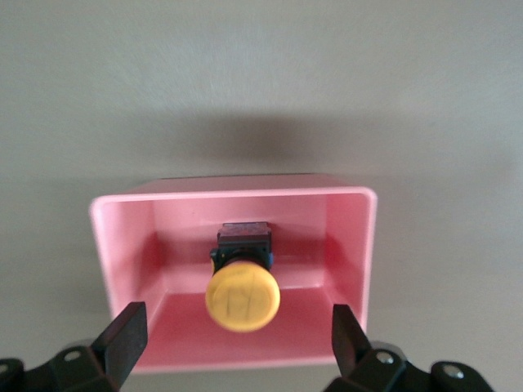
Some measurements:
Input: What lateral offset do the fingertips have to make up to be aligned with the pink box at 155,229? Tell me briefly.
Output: 6.9cm left, roughly.
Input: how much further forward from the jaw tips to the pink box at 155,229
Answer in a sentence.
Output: That'd be 7.5cm.
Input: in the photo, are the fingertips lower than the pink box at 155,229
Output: Yes.
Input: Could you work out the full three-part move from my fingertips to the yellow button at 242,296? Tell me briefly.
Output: 0.0cm left, 0.9cm up and 0.1cm back from the fingertips.
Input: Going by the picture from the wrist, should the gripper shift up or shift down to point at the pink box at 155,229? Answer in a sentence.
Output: Move the hand up.
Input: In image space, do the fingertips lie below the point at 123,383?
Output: No.
